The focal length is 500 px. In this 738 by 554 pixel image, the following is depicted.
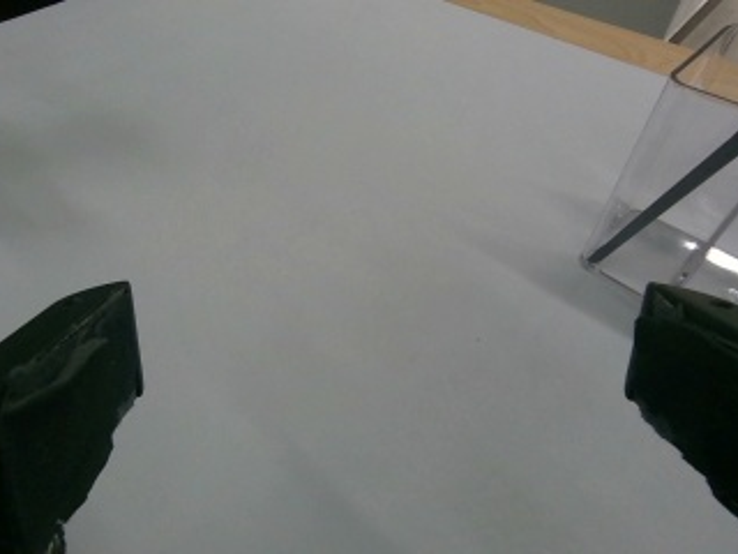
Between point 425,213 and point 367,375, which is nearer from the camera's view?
point 367,375

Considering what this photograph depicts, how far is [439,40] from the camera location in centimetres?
41.6

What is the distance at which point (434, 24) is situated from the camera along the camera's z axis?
0.43 metres

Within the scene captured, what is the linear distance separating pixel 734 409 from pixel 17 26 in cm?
57.5

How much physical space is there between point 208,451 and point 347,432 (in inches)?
2.24

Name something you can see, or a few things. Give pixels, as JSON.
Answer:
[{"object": "clear organiser", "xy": [720, 183]}]

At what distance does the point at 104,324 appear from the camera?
0.243ft

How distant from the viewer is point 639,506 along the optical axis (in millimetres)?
192

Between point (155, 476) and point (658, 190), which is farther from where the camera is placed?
point (658, 190)

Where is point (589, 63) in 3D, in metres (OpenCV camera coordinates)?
(0.167, -0.163, 0.394)

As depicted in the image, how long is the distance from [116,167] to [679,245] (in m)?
0.31

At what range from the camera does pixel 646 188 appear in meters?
0.22

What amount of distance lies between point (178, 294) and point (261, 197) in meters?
0.08

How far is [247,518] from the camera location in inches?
7.24

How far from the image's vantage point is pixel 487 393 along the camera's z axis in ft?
0.72

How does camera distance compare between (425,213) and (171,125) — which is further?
(171,125)

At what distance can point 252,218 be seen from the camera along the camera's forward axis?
28.4cm

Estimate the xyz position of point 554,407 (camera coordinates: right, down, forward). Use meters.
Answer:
(0.077, 0.055, 0.216)
